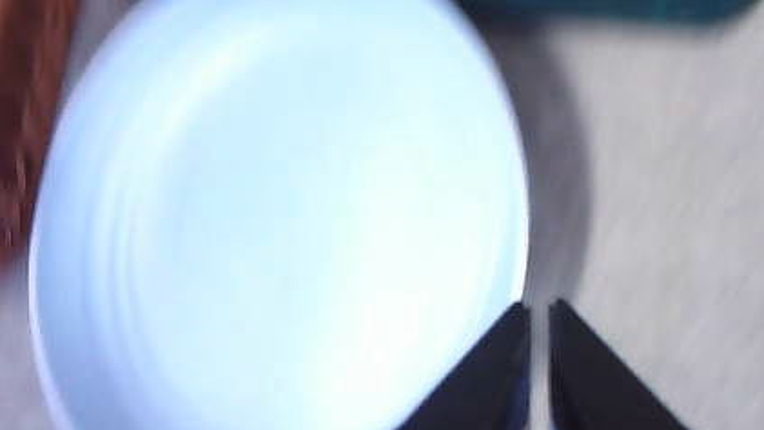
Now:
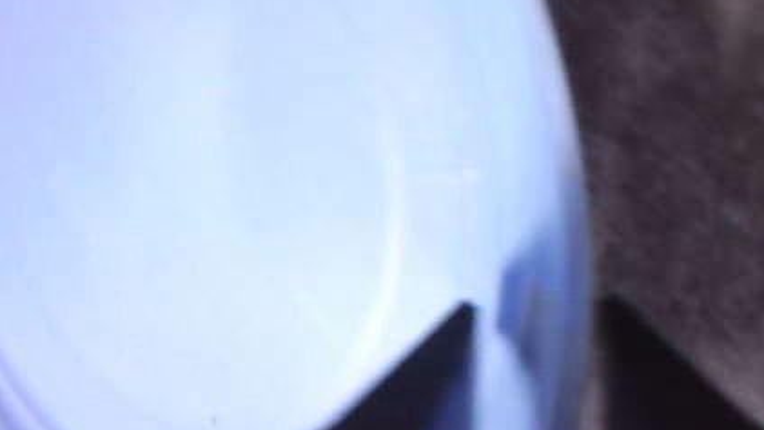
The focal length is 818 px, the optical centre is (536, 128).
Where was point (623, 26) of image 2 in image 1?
[535, 114]
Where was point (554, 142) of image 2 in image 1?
[509, 166]
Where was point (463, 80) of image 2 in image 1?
[465, 145]
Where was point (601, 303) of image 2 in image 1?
on the gripper
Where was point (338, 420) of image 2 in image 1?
on the gripper
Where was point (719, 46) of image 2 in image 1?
[576, 114]
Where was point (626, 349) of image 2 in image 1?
on the gripper
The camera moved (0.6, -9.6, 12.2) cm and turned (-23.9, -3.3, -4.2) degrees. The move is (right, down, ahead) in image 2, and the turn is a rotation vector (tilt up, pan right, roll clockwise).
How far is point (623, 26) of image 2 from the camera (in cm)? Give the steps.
Match in image 1: (535, 114)
Lens distortion: small
Corrected for the turn = (535, 114) rotated by (23.9, 3.3, 4.2) degrees = (600, -250)
Disparity in y = -250 - 26 = -276 px
Pixels from centre = -250 - 128 = -378 px
Depth = (focal length · move down - pixels from centre · move ahead) / disparity = (818 · (-9.6) - (-378) · 12.2) / (-276) = (-7852.8 - (-4611.6)) / (-276) = -3241.2 / (-276) = 11.7 cm
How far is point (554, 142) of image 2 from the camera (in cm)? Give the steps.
Match in image 1: (509, 166)
Lens distortion: small
Corrected for the turn = (509, 166) rotated by (23.9, 3.3, 4.2) degrees = (567, -190)
Disparity in y = -190 - 142 = -332 px
Pixels from centre = -190 - 128 = -318 px
Depth = (focal length · move down - pixels from centre · move ahead) / disparity = (818 · (-9.6) - (-318) · 12.2) / (-332) = (-7852.8 - (-3879.6)) / (-332) = -3973.2 / (-332) = 12.0 cm
